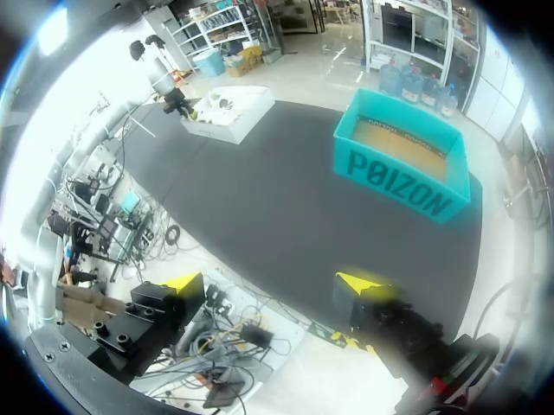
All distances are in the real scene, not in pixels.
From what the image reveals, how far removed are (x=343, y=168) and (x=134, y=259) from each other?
215.0 cm

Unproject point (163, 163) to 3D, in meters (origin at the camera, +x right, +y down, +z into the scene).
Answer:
(-0.559, -0.238, 0.809)

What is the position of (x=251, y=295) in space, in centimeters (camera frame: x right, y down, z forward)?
(-12.6, 54.9, 107.7)

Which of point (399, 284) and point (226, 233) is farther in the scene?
point (226, 233)

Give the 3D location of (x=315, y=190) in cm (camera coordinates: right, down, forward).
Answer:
(13.1, -5.6, 52.9)

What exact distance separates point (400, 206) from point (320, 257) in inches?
11.14

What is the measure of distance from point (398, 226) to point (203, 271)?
1.36 metres

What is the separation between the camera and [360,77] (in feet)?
6.14

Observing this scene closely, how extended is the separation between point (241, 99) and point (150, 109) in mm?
1354

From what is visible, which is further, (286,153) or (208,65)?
(208,65)

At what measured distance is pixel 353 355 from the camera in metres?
0.81

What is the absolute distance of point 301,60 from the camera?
2.40 m

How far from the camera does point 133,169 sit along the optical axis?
919 millimetres

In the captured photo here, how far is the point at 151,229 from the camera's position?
1.68 m

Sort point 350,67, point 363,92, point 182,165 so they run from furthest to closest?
point 350,67, point 182,165, point 363,92

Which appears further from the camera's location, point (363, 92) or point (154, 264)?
point (154, 264)

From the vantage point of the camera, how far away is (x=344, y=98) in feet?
5.78

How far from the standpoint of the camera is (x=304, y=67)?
2.26m

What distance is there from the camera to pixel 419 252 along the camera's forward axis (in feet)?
1.22

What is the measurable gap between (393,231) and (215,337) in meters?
1.15

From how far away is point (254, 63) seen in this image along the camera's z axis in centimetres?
255.5

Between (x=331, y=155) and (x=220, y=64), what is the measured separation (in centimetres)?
378.2

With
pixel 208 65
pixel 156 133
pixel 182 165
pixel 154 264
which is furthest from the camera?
pixel 208 65
